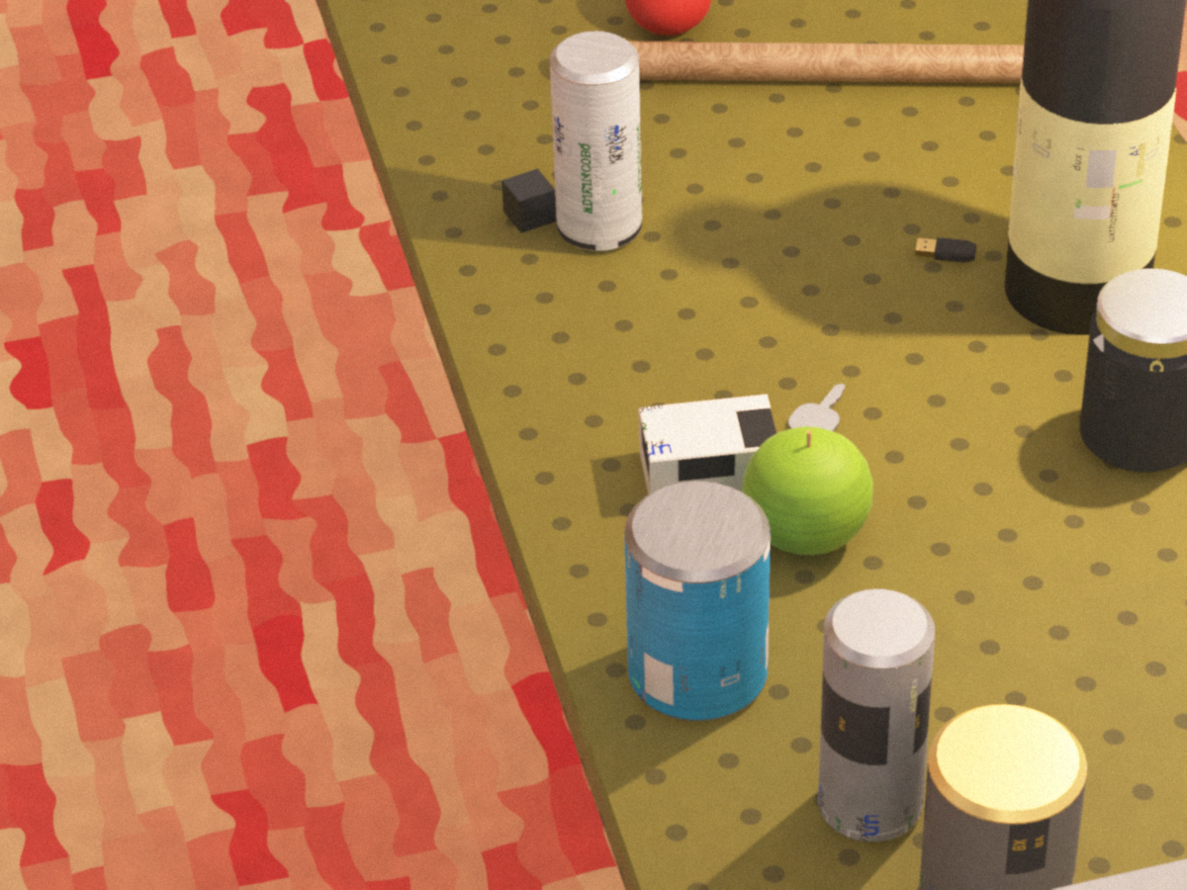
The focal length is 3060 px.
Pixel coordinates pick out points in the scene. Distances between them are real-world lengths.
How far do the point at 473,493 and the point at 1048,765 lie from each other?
1.557m

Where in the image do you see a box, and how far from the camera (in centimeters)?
(702, 440), 171.4 centimeters

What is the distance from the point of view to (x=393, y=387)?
306.5 cm

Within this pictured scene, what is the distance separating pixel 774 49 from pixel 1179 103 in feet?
4.853

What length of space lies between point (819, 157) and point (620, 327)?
210 mm

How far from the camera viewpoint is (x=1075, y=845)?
1450 mm

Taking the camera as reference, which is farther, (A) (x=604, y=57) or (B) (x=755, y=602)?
(A) (x=604, y=57)

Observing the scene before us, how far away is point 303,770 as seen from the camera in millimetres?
2687

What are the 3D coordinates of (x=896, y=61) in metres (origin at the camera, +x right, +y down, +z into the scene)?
(0.199, -0.251, 2.004)

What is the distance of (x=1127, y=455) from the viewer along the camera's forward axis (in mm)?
1722

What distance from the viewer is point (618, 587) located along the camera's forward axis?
1678 mm

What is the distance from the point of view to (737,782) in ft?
5.152

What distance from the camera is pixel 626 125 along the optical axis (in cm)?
183.6

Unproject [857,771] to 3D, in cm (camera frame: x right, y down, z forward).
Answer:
(12.9, 16.0, 150.1)

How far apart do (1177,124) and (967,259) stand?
1.556 meters

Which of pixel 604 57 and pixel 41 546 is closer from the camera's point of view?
pixel 604 57

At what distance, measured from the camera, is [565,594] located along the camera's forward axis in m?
1.675

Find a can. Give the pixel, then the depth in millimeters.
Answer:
[1002,802], 1411 millimeters

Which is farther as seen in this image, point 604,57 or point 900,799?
point 604,57
